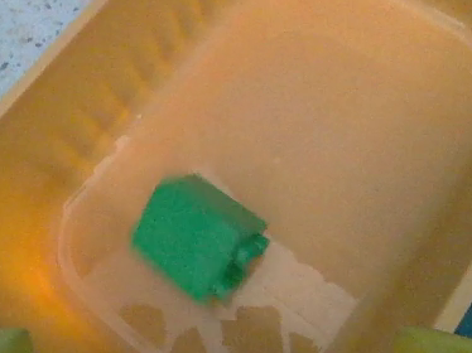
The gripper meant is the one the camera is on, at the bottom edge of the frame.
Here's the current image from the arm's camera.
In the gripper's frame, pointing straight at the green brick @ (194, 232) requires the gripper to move down.
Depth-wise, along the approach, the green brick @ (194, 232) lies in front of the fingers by 8.7 centimeters.
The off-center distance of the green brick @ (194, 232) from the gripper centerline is 0.5 centimeters to the left.
